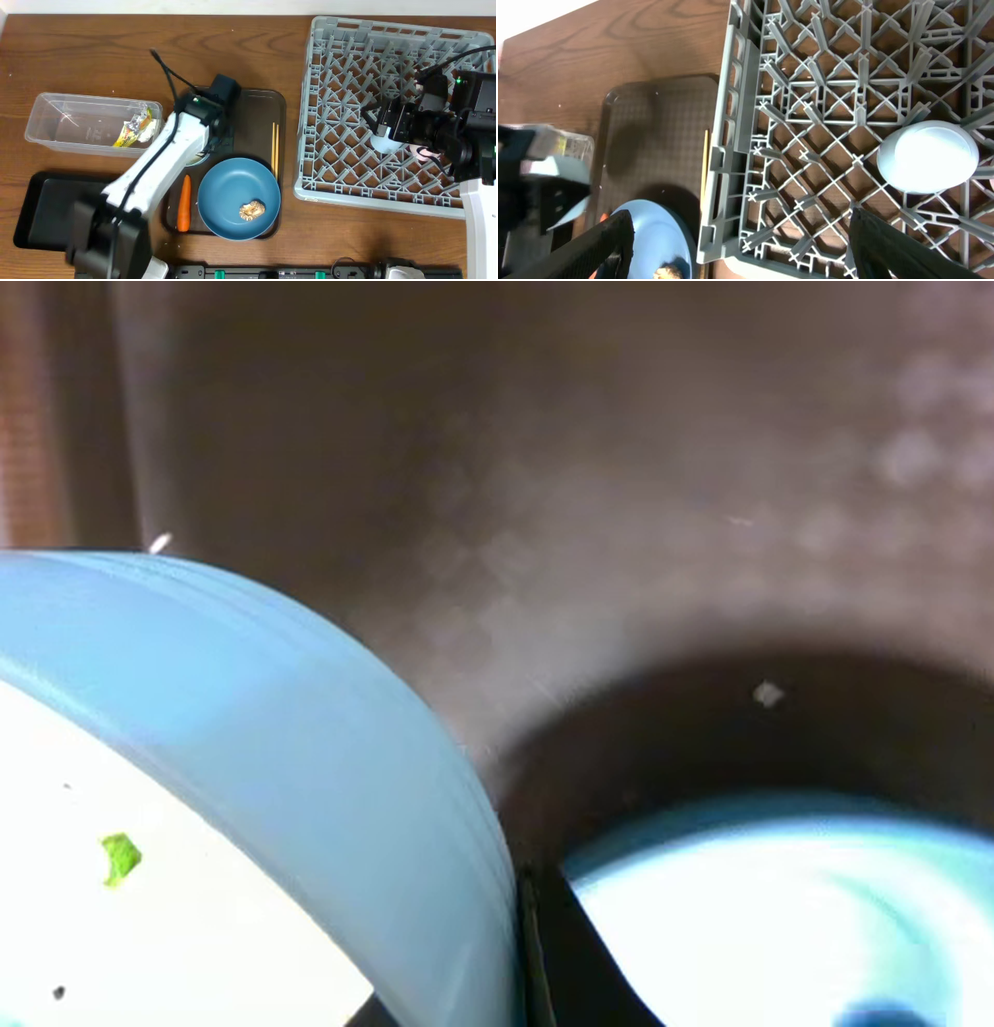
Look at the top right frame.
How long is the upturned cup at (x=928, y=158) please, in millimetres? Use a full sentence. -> The span of the upturned cup at (x=928, y=158) along its longest direction is 93 millimetres.
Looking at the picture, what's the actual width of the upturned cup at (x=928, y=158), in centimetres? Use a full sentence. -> The real-world width of the upturned cup at (x=928, y=158) is close to 6.0 centimetres.
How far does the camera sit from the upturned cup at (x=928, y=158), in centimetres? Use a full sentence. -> Along the camera's viewing axis, the upturned cup at (x=928, y=158) is 20.6 centimetres out.
